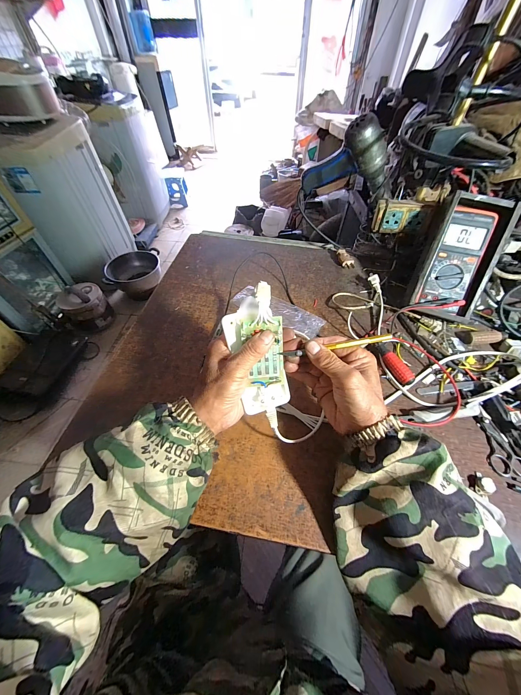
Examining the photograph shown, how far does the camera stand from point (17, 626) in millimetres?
188

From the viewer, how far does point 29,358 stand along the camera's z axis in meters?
1.206

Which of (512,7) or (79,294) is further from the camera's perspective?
(79,294)

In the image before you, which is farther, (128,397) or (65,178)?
(65,178)

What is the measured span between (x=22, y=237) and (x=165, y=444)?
1.558m

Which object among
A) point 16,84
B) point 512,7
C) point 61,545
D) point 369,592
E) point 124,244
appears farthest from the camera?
point 124,244

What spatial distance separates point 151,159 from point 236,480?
2689 millimetres

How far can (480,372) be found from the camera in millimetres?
423

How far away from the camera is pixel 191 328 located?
46.0 cm

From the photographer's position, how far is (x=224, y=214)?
2.521m

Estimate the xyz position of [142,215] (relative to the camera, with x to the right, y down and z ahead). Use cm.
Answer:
(-94.5, -105.9, 201.8)

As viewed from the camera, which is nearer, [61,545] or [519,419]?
[61,545]

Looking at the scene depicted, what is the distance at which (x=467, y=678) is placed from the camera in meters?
0.203

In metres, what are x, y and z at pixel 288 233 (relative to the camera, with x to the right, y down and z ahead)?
(0.200, -0.818, 1.815)

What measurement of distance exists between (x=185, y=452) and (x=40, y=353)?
139.3 cm

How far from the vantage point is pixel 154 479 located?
24.2 centimetres

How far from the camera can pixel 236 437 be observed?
34.8cm

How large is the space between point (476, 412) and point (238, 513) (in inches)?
14.15

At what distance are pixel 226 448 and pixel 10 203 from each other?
156.1 centimetres

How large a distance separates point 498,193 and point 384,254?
0.770 ft

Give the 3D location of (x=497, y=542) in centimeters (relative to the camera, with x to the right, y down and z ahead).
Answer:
(22.0, 18.1, 23.4)

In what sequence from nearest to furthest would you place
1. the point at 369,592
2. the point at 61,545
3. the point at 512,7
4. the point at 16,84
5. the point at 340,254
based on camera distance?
the point at 61,545 < the point at 369,592 < the point at 512,7 < the point at 340,254 < the point at 16,84

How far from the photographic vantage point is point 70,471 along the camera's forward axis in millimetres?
253
